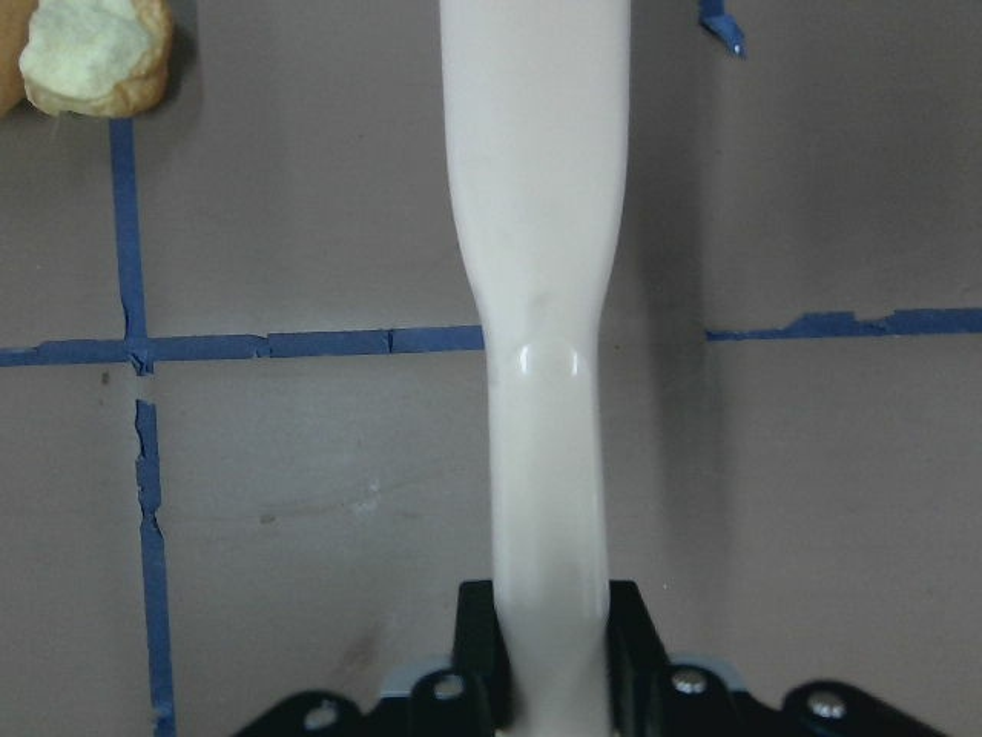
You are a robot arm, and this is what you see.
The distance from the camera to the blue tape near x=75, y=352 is 11.5 inches.
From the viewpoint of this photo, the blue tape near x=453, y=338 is 11.3 inches away.
